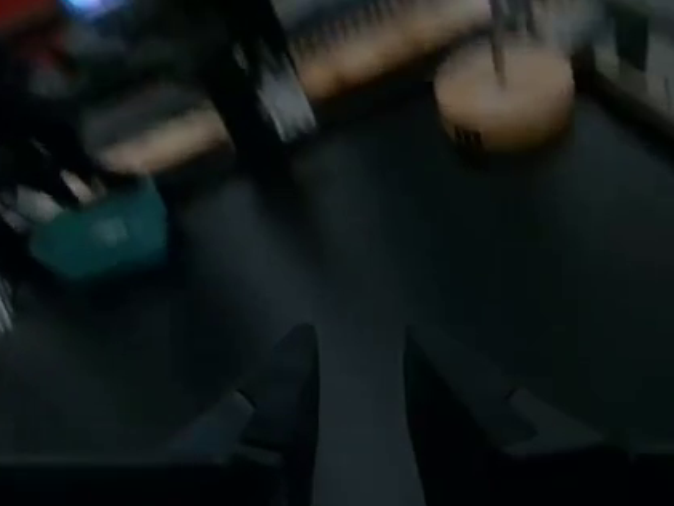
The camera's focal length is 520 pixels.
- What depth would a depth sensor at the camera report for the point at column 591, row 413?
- ~359 millimeters
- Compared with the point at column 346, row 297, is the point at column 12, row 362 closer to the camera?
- No
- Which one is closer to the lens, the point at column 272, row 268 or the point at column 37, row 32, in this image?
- The point at column 272, row 268
